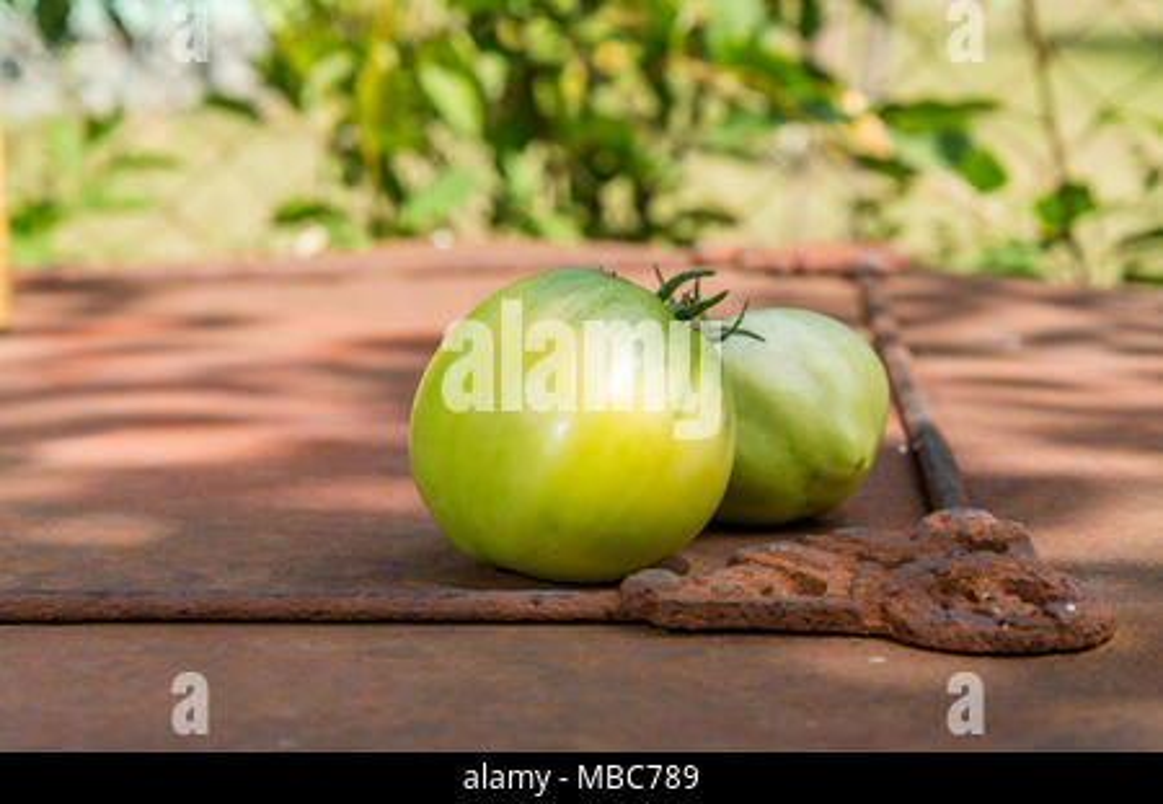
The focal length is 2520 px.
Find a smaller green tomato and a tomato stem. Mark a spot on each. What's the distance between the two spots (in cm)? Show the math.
Smaller green tomato: pixel (799, 414), depth ≈ 62.2 cm
Tomato stem: pixel (699, 303), depth ≈ 59.0 cm
Difference in the image plane ≈ 3.7 cm
Depth difference = 62.2 - 59.0 = 3.2 cm
Straight-line distance = √(difference in the image plane² + depth difference²) = √(3.7² + 3.2²) = 4.9 cm
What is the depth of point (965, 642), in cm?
53.6
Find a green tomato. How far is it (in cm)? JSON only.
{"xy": [567, 440], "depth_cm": 56.4}
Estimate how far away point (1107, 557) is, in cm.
60.9
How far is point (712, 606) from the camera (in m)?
0.553
